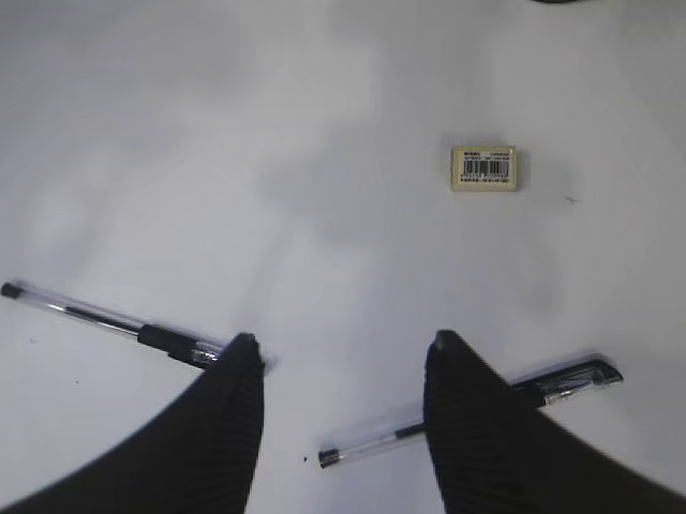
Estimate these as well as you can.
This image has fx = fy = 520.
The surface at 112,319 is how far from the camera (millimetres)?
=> approximately 287 millimetres
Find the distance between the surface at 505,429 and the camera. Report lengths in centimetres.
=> approximately 7.8 centimetres
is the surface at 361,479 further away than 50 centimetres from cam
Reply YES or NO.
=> NO
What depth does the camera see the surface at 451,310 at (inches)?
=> approximately 10.7 inches
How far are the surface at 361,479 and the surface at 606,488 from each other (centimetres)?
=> approximately 22.0 centimetres
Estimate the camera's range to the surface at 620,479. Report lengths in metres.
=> approximately 0.066 metres
